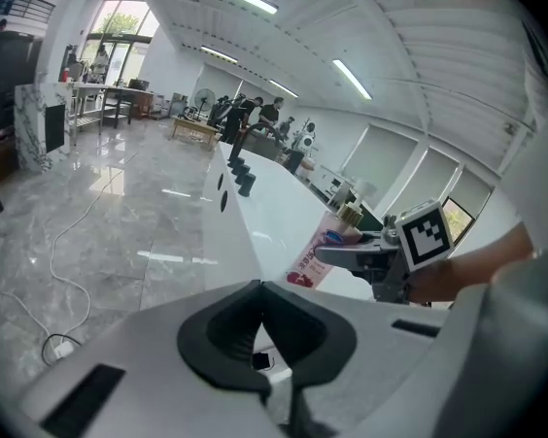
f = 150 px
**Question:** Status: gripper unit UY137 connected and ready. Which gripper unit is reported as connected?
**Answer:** The connected gripper unit is UY137.

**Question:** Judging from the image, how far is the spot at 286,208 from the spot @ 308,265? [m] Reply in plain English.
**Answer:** 1.12 m or so.

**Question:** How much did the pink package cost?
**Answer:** The photo can't show its price.

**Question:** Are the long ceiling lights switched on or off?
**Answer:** The long ceiling lights are switched on.

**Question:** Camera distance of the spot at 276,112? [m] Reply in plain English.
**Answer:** The spot at 276,112 sits about 2.80 m away.

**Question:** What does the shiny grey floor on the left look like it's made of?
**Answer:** It seems to be made of polished stone or marble-look tiles.

